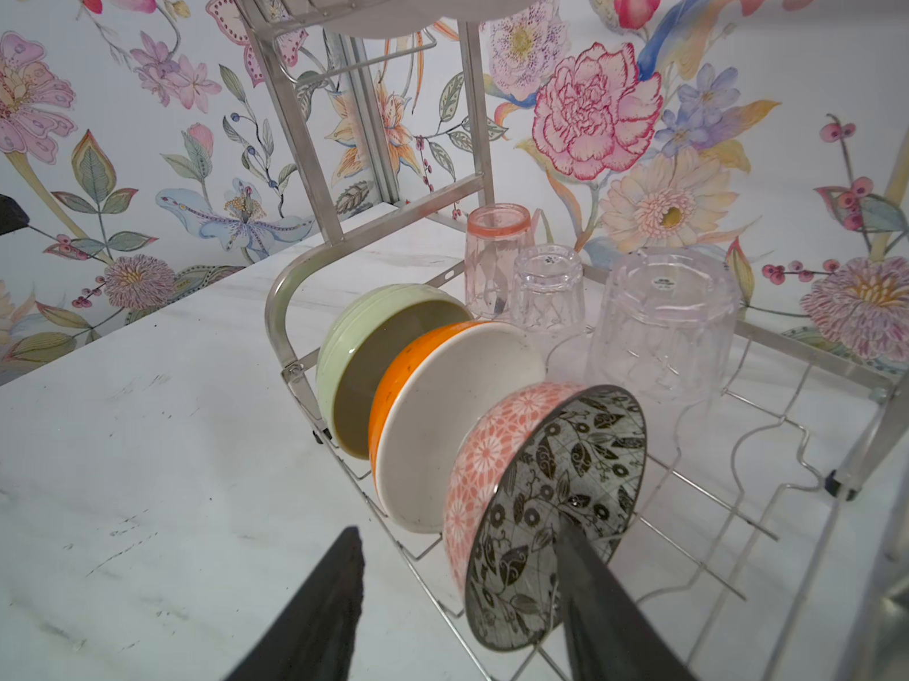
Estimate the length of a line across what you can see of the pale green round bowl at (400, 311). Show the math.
Actual size: about 9.4 cm
Edge pixels: (326, 422), (429, 286)
Size in the image = sqrt((429 - 326)^2 + (422 - 286)^2) = 171 px
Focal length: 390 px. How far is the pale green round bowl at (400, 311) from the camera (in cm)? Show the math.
Distance = focal length * actual size / size in the image = 390 * 9.4 / 171 = 21.4 cm
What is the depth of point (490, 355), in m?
0.209
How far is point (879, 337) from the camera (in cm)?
33.3
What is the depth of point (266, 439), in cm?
36.0
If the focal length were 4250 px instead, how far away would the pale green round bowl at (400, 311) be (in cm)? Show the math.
Distance = focal length * actual size / size in the image = 4250 * 9.4 / 171 = 233.6 cm
